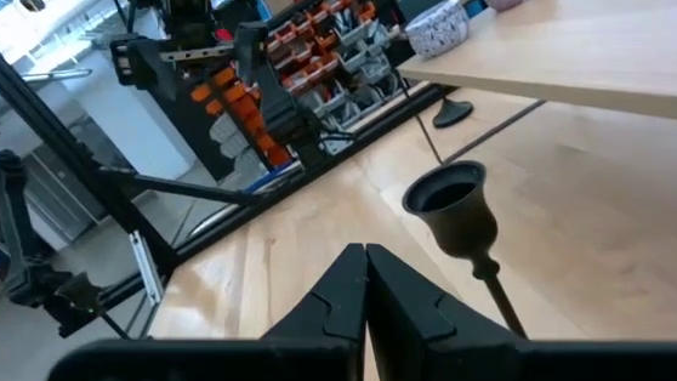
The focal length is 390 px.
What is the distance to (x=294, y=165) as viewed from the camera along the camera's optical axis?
0.850 m

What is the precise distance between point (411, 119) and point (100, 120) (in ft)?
15.449

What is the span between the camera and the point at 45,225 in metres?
4.301

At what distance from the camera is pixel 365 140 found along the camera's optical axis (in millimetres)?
772

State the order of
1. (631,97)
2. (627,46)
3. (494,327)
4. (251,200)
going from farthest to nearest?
(251,200) → (627,46) → (631,97) → (494,327)

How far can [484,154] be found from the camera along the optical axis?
0.507m

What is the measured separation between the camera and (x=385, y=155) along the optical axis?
68.2cm

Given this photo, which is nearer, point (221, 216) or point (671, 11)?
point (671, 11)

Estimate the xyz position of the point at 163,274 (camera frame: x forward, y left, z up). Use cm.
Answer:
(78.1, 35.7, -17.1)

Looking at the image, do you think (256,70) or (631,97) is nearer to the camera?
(631,97)

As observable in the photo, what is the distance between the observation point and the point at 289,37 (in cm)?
228.1

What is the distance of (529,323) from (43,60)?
521.8 cm

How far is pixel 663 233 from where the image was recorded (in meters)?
0.286

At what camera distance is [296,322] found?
0.063 m

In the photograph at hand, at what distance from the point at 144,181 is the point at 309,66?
1825mm

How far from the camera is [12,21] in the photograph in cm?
371.1

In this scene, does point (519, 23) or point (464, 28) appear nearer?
point (519, 23)

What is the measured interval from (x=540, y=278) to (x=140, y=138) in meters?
4.930

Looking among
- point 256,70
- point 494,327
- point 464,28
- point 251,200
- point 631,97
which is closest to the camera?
point 494,327

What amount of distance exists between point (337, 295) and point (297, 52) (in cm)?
245.2

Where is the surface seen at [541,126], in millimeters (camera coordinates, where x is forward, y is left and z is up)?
(490, -250, 79)

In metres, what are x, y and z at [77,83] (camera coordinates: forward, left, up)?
(4.263, 2.946, 1.210)

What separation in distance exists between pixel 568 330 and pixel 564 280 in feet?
0.147
